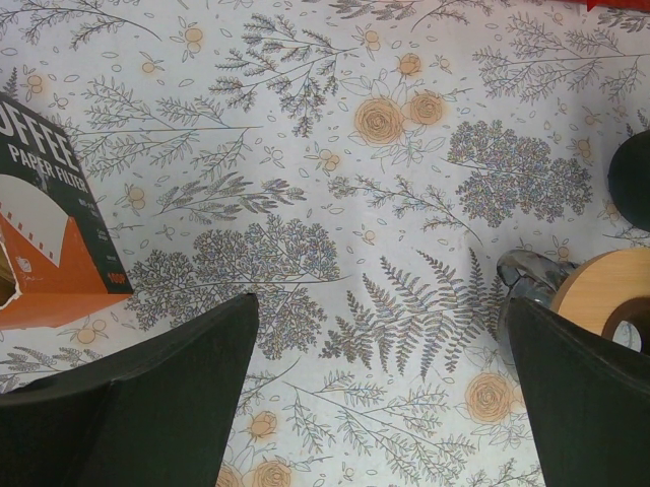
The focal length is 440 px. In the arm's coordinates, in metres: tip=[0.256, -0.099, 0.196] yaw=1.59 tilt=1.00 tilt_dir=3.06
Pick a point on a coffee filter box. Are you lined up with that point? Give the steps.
Coffee filter box: pixel (42, 276)
Where the gripper would land if it went straight down: (349, 300)
Gap right in the picture ~ -0.155 m
Gap up in the picture ~ 0.011 m
Picture right, in the arm's axes = (cos(yaw), sin(yaw)) = (cos(1.59), sin(1.59)) = (-0.019, 1.000)
Picture up, in the arm's axes = (-sin(yaw), cos(yaw)) = (-1.000, -0.019)
Move = gap right * picture right + gap up * picture up = -0.155 * (-0.019, 1.000) + 0.011 * (-1.000, -0.019) = (-0.008, -0.155) m
Goal = tip + move = (0.256, -0.099) + (-0.008, -0.155) = (0.248, -0.254) m
Distance to move = sqrt((-0.008)**2 + (-0.155)**2) = 0.155 m
Lined up (within 0.02 m)? 0.155 >= 0.02, so no
